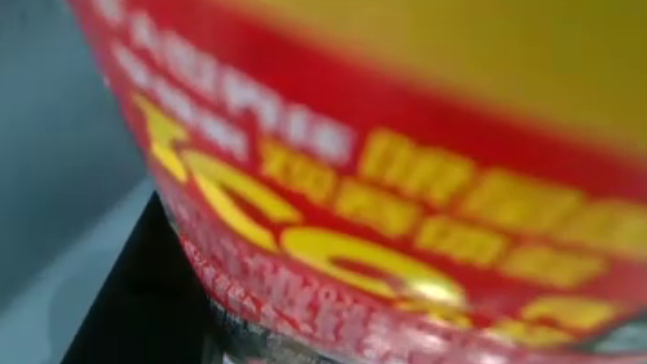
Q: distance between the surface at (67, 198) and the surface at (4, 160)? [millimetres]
53

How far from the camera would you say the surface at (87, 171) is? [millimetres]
387

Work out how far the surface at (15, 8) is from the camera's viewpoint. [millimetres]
419

